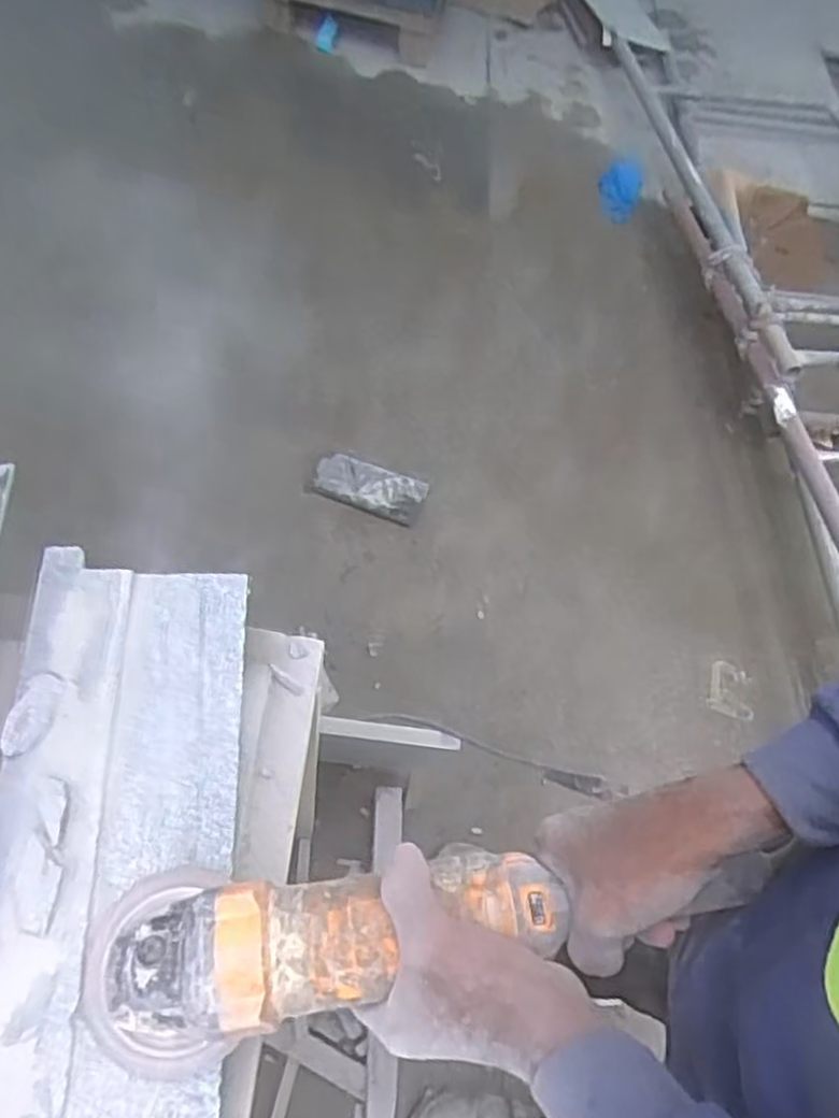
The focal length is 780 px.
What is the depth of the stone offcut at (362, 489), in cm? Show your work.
Edge pixels: (314, 468), (422, 506)
Real size ≈ 23.4 cm
Size in pixels = √((422 − 314)² + (506 − 468)²) = 114 px
Depth = focal length × real size / size in pixels = 780 × 23.4 / 114 = 160.1 cm
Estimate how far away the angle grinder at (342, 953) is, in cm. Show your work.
Edge pixels: (84, 1012), (541, 864)
Real size ≈ 26.9 cm
Size in pixels = √((541 − 84)² + (1012 − 864)²) = 480 px
Depth = focal length × real size / size in pixels = 780 × 26.9 / 480 = 43.7 cm
